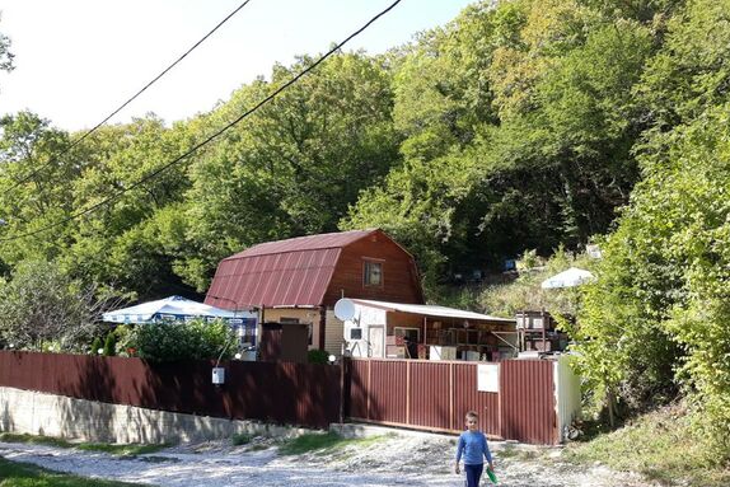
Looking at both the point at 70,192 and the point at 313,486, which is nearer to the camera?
the point at 313,486

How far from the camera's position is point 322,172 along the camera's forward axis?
42102mm

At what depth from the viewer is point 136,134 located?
214ft

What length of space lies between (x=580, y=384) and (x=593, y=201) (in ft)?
79.5

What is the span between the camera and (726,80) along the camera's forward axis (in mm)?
30752

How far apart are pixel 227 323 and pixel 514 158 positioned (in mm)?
18485

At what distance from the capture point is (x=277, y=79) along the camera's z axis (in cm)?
4391

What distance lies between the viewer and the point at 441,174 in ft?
123

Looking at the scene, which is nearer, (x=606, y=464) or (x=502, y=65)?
(x=606, y=464)

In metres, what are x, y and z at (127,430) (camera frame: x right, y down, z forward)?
(-7.77, 6.12, 23.12)

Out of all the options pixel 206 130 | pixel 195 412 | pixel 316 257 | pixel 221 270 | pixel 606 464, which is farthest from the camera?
pixel 206 130

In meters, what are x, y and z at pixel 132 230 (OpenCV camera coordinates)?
(-15.10, -0.83, 46.04)

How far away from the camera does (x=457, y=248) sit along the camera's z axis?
38.3 meters

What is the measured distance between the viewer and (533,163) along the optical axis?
36163mm

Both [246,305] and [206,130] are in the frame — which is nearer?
[246,305]

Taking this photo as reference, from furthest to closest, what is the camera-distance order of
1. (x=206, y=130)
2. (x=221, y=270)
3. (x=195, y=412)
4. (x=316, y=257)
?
(x=206, y=130) → (x=221, y=270) → (x=316, y=257) → (x=195, y=412)

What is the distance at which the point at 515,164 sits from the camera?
36163 millimetres

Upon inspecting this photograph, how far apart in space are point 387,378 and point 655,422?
6156mm

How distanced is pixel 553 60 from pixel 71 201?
3821 centimetres

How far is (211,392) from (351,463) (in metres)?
7.53

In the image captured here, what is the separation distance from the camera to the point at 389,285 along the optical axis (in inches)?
1228

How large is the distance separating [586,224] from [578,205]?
110 cm

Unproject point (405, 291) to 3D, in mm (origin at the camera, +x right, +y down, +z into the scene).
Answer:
(1810, 2183, 31950)
